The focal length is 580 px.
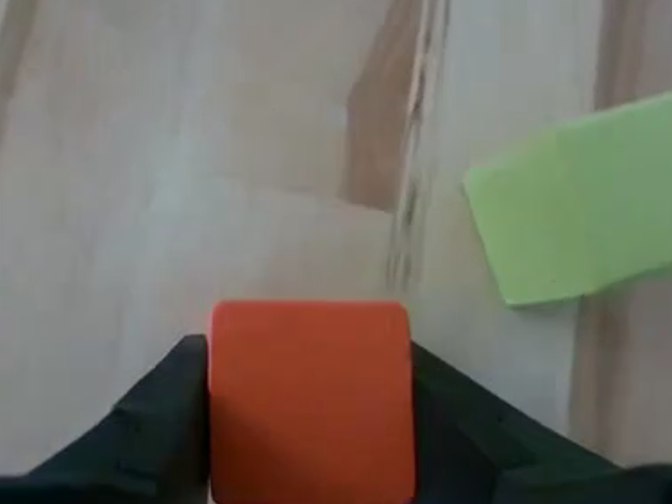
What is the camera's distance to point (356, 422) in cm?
8.5

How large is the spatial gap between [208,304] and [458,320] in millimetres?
52

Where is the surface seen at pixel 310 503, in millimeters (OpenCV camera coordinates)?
(-4, 36, 82)

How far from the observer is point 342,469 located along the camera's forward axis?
0.273ft

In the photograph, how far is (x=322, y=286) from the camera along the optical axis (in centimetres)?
11.9

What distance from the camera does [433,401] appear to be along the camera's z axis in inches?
3.21

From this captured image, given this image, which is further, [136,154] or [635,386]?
[635,386]

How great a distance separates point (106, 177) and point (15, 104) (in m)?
0.024

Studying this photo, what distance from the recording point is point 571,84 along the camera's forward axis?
0.471 ft

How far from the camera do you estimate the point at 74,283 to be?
0.345 feet

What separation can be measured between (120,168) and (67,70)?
0.93 inches

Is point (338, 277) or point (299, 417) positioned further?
point (338, 277)

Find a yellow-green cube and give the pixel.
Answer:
(603, 195)

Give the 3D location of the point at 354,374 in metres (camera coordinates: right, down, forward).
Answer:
(0.002, 0.018, 0.087)

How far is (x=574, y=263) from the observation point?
0.109 meters

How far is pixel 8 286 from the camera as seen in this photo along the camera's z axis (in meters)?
0.102

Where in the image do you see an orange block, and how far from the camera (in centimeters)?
(310, 408), 8.4 centimeters

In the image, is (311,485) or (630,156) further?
(630,156)

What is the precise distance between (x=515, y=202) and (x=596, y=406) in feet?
0.160
